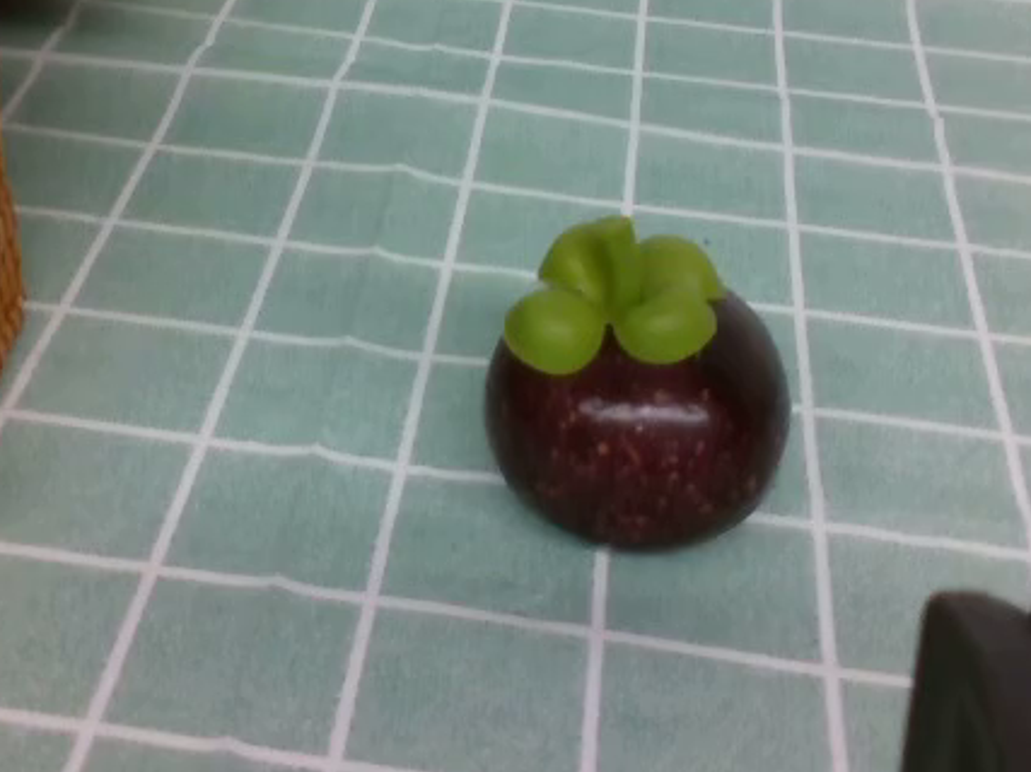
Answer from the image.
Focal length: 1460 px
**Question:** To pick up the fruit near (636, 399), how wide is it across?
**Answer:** About 6.2 cm.

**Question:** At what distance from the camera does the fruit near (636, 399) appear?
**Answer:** About 29.3 cm.

